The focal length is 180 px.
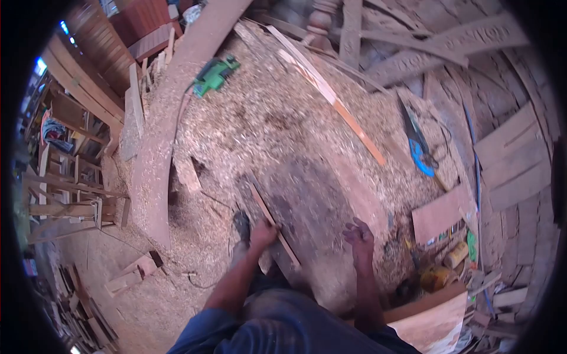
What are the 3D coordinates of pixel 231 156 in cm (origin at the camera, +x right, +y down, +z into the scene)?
(-24.7, -10.8, 74.4)

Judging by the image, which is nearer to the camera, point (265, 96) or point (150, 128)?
point (265, 96)

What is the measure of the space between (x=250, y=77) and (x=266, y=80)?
0.277ft

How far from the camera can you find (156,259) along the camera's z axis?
1098 mm

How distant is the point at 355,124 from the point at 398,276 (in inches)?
29.93

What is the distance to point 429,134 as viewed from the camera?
0.715m

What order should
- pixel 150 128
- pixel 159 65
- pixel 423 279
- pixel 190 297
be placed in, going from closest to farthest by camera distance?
1. pixel 423 279
2. pixel 150 128
3. pixel 159 65
4. pixel 190 297

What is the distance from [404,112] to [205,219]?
4.555 feet

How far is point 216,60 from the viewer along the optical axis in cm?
67.2

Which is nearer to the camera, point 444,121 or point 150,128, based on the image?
point 444,121

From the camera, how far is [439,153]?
0.648 metres

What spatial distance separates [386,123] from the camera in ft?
2.266

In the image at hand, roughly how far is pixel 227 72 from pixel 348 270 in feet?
3.410

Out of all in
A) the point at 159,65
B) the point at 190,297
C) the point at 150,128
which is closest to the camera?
the point at 150,128

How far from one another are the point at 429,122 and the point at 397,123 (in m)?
0.262

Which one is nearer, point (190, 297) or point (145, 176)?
point (145, 176)

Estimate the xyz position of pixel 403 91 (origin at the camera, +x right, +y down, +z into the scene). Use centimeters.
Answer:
(64.0, -50.6, 77.6)

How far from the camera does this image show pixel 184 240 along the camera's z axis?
4.023ft

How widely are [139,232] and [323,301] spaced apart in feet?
5.260

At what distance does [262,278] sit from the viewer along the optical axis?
2.372 feet

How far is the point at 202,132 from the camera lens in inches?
28.90

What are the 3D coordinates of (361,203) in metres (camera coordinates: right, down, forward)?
(0.311, 0.092, 0.730)

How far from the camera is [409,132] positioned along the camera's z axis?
2.212ft
